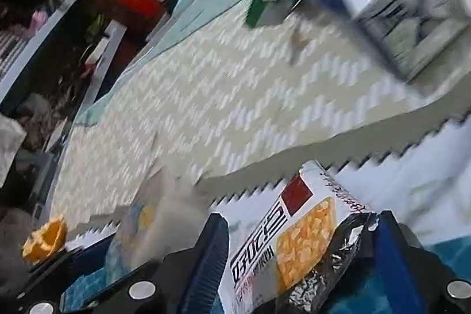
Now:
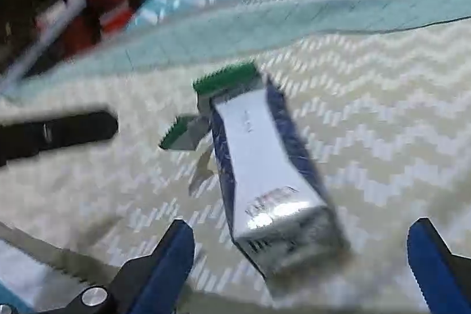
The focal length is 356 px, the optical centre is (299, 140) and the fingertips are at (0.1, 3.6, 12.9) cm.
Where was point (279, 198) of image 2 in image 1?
out of view
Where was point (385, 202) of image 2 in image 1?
out of view
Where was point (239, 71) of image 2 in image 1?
out of view
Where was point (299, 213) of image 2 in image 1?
out of view
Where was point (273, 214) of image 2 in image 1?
out of view
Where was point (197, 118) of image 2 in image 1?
[274, 2]
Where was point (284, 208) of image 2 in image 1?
out of view
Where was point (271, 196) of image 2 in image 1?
out of view
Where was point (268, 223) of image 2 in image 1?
out of view
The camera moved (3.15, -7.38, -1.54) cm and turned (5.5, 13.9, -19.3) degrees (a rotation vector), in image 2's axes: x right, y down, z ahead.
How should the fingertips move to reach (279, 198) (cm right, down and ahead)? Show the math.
Same point in image 1: out of view, so can't triangulate
Estimated depth ≈ 15.7 cm
Right of the camera = (x − centre x) × depth ÷ focal length = (279 − 299) × 15.7 ÷ 356 = -0.9 cm
Down from the camera = (y − centre y) × depth ÷ focal length = (198 − 140) × 15.7 ÷ 356 = 2.6 cm
From the fingertips = (right, down, depth) − fingertips = (-0.9, 2.6, 15.7) − (0.1, 3.6, 12.9) = (-1.0, -1.0, 2.8) cm
Would the fingertips close on that exact spot? no
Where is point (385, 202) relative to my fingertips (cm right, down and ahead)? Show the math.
Same point in image 1: out of view, so can't triangulate
Estimated depth ≈ 19.4 cm
Right of the camera ≈ 4.9 cm
Down from the camera ≈ 3.5 cm
From the fingertips = (right, down, depth) − fingertips = (4.9, 3.5, 19.4) − (0.1, 3.6, 12.9) = (4.8, -0.1, 6.5) cm
Would the fingertips close on that exact spot? no
